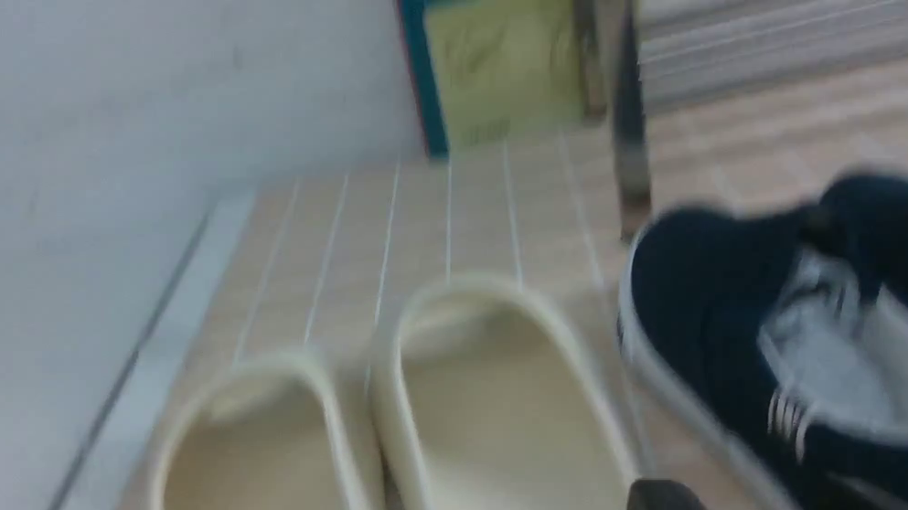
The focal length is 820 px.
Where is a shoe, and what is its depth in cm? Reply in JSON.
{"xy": [506, 444], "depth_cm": 39.2}
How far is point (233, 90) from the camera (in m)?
0.752
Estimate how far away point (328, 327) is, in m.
0.574
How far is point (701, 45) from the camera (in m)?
0.738
